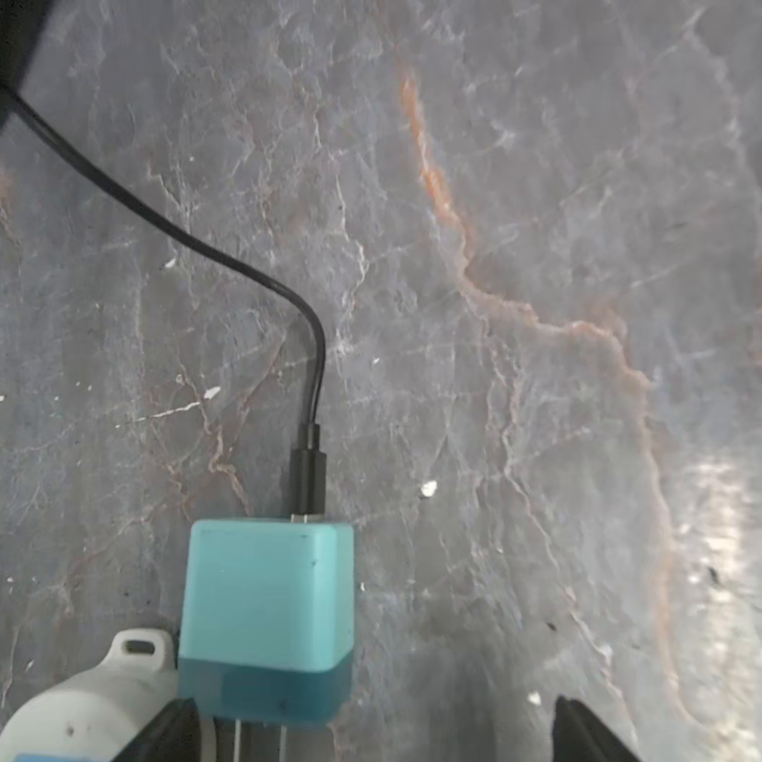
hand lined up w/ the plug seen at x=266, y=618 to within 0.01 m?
No
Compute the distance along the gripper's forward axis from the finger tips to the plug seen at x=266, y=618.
2.7 cm
